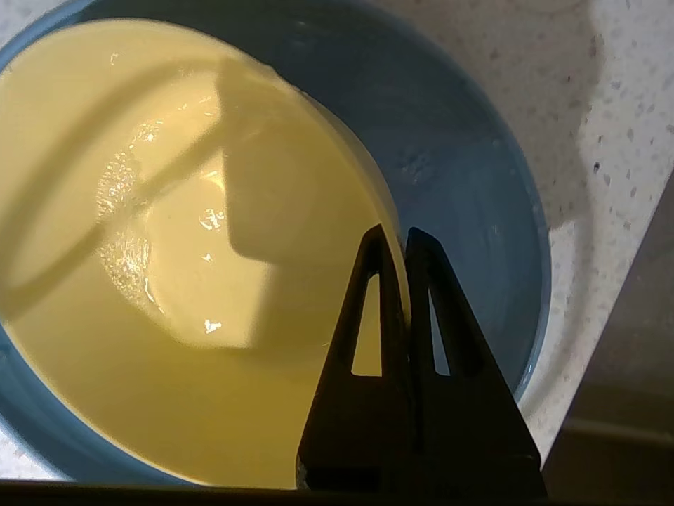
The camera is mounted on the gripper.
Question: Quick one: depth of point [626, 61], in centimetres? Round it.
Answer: About 14 cm.

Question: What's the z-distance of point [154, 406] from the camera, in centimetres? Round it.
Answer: About 16 cm.

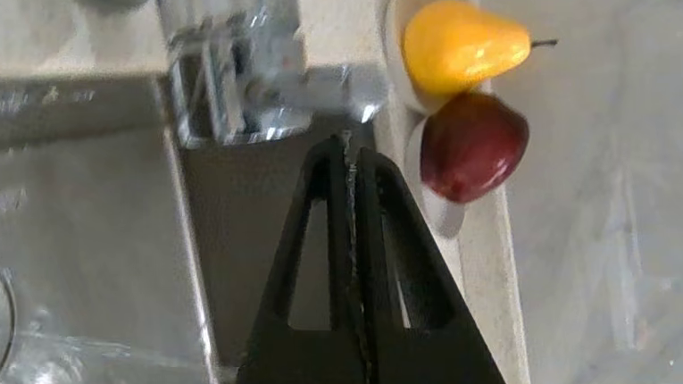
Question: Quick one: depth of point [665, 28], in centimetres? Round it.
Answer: About 46 cm.

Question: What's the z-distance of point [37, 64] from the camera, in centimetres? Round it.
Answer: About 18 cm.

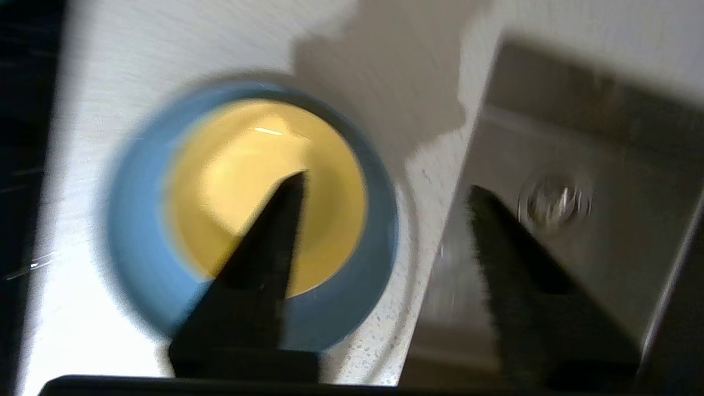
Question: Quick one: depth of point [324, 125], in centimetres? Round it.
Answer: About 24 cm.

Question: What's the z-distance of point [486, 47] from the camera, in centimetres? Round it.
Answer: About 26 cm.

